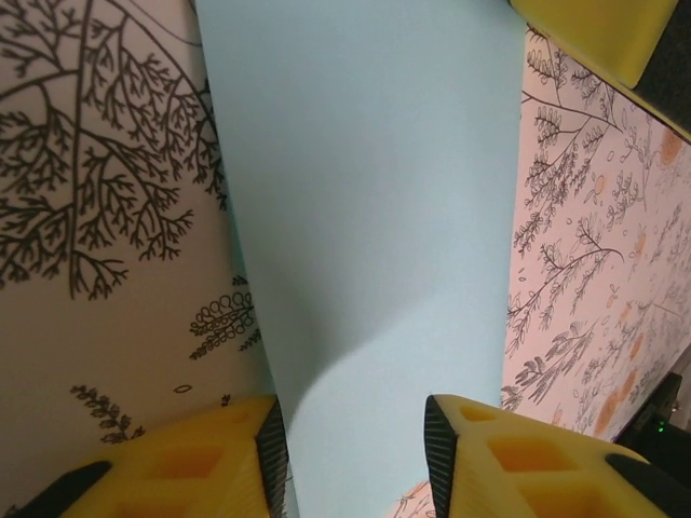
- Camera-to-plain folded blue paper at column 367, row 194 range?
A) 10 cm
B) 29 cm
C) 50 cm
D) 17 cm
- A)
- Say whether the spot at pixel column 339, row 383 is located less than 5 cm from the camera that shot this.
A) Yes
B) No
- B)
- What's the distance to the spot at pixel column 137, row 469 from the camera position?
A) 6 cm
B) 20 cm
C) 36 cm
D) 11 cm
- A)
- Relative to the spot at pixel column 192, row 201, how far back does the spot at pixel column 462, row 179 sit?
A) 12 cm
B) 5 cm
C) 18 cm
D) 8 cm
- B)
